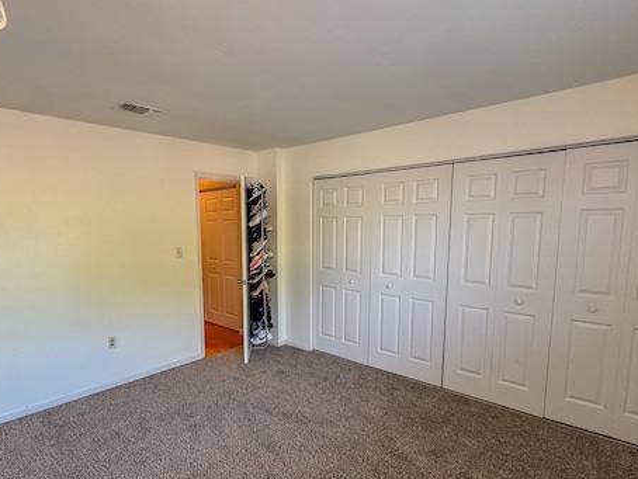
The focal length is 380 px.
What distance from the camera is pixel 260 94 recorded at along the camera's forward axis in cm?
243

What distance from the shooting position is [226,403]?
2.82 metres

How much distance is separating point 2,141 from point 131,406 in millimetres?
2146

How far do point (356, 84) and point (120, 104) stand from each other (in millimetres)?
1572

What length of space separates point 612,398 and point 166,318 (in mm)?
3449

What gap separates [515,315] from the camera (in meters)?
2.94

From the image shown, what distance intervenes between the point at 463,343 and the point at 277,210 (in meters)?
2.24

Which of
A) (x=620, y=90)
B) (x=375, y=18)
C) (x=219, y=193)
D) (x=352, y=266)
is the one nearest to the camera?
(x=375, y=18)

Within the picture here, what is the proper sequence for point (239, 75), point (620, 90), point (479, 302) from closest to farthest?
point (239, 75)
point (620, 90)
point (479, 302)

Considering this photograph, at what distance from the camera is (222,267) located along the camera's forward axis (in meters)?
4.97

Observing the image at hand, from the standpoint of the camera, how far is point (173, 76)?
2.08 m

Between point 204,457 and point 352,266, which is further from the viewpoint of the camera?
point 352,266

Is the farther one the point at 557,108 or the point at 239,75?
the point at 557,108

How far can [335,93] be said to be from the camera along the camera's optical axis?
8.19 feet

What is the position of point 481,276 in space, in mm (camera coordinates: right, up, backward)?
(1215, -297, -3071)

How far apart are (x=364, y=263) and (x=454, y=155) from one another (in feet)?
3.95

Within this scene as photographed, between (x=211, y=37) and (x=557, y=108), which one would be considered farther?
(x=557, y=108)

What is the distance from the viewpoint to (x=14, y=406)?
8.01 feet

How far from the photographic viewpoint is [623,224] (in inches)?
101

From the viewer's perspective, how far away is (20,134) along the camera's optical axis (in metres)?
2.50

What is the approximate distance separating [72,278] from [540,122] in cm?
357

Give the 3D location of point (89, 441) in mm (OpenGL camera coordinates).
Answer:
(-1516, -1335, -2214)

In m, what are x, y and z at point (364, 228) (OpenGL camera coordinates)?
(0.40, 0.09, -3.68)
